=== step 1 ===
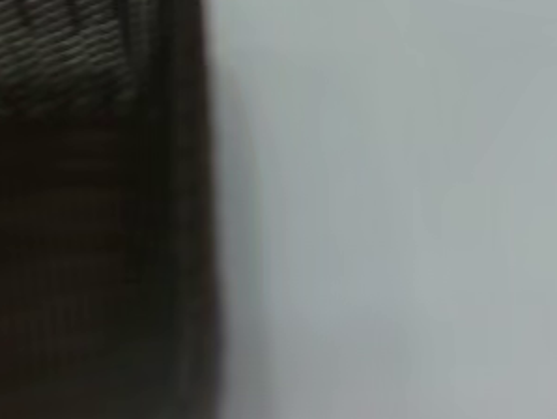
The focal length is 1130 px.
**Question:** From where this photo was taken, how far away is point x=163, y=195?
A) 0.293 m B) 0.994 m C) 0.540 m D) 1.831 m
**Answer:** C) 0.540 m

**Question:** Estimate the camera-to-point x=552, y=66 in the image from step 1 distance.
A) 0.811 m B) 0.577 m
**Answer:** B) 0.577 m

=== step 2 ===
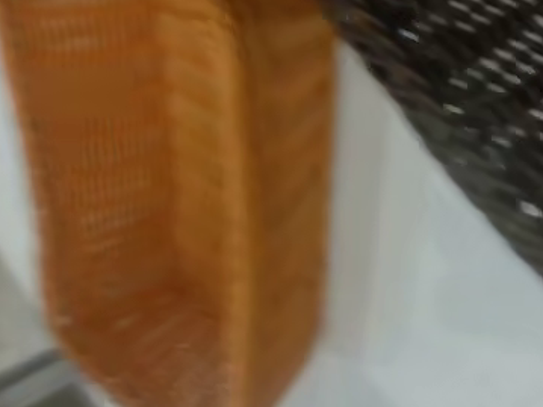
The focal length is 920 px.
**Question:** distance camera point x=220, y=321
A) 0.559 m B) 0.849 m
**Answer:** A) 0.559 m

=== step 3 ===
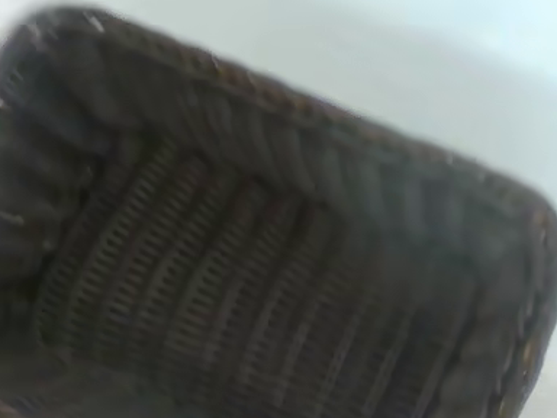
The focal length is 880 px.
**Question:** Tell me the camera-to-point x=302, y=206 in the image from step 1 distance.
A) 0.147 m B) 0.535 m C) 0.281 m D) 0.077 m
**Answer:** B) 0.535 m

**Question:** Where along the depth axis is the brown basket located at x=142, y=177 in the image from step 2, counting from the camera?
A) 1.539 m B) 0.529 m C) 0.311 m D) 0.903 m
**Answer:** B) 0.529 m

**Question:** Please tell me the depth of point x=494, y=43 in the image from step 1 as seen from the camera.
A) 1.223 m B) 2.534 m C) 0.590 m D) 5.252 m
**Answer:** C) 0.590 m

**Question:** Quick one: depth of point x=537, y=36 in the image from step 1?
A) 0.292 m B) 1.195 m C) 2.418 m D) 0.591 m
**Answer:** D) 0.591 m

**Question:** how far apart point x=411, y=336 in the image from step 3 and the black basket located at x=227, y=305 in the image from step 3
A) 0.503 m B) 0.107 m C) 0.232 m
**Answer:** B) 0.107 m

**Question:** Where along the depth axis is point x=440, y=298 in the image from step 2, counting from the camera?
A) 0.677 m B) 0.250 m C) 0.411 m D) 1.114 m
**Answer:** C) 0.411 m

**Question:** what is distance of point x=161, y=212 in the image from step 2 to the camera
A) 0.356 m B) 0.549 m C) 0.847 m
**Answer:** B) 0.549 m

